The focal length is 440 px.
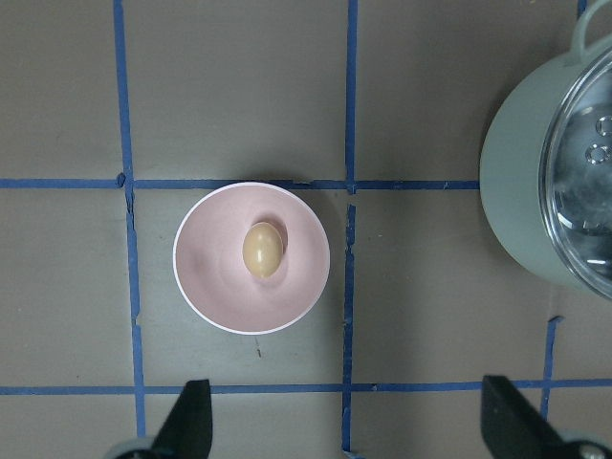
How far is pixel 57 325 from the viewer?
499 millimetres

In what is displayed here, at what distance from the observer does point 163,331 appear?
1.658ft

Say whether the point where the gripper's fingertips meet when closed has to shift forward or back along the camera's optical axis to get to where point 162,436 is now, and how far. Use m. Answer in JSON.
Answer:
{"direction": "back", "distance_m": 0.047}

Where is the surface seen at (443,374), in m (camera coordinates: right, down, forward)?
(0.159, 0.170, 0.525)

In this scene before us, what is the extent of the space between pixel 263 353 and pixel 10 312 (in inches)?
11.25

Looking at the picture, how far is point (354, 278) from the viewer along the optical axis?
1.655 ft

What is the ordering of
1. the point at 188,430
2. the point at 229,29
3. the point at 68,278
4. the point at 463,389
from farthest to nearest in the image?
1. the point at 463,389
2. the point at 68,278
3. the point at 229,29
4. the point at 188,430

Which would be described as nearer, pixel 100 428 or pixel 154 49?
pixel 154 49

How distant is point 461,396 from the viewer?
53.0 centimetres

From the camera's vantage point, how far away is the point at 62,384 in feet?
1.672

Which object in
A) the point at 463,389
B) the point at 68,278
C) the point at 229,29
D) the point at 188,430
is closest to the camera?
the point at 188,430

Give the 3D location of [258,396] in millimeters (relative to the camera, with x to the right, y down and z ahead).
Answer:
(-59, 194, 521)

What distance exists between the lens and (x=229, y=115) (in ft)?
1.550

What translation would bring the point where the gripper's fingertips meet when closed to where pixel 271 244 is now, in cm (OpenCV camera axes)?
(-5.1, -4.4, 29.5)

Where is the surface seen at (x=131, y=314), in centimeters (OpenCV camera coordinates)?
(-20.0, 9.4, 50.1)

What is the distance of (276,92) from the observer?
471 mm

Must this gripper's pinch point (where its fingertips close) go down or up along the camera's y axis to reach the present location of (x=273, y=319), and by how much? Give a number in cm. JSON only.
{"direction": "down", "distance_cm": 3.5}

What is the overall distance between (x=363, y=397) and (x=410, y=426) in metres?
0.069

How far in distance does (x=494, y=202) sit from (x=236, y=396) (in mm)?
360

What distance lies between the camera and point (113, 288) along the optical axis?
495 mm

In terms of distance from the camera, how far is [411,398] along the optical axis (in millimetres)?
528

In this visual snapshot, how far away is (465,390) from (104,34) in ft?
1.847

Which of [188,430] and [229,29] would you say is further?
[229,29]

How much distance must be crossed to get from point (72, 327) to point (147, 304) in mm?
89

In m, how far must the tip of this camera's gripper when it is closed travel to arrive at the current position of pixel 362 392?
0.392

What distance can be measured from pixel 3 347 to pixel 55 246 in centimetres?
13.5

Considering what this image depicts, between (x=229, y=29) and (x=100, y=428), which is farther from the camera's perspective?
(x=100, y=428)
